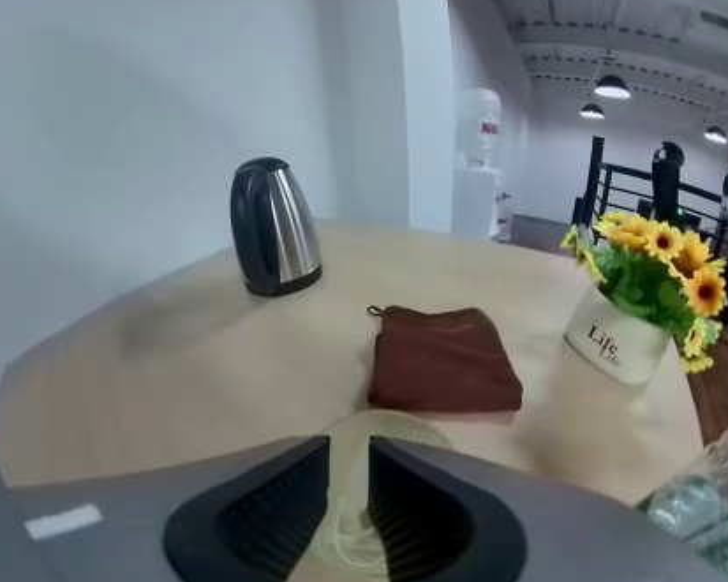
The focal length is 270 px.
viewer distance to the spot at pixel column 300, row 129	856 millimetres
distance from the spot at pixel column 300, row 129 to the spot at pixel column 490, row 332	911 millimetres
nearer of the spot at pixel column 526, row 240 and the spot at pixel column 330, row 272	the spot at pixel column 330, row 272
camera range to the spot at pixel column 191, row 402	250 millimetres
